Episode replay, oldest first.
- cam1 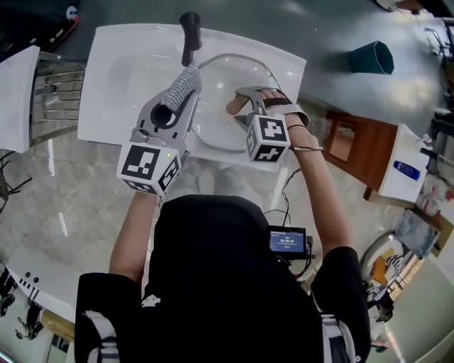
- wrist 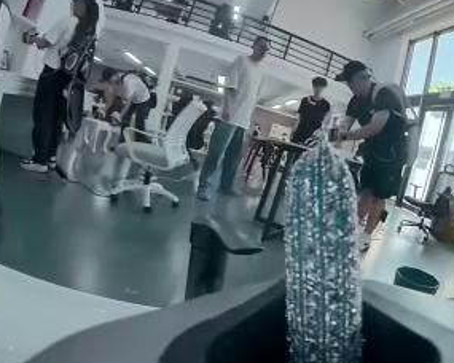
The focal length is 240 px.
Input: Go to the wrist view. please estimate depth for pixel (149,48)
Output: 4.75 m
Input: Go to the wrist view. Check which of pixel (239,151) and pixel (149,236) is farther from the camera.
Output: pixel (239,151)
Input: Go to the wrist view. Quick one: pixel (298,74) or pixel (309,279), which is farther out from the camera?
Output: pixel (298,74)
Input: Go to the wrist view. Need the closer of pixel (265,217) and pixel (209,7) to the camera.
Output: pixel (265,217)
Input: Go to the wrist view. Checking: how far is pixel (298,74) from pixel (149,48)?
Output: 3.26 m
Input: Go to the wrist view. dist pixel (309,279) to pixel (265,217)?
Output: 2.16 m
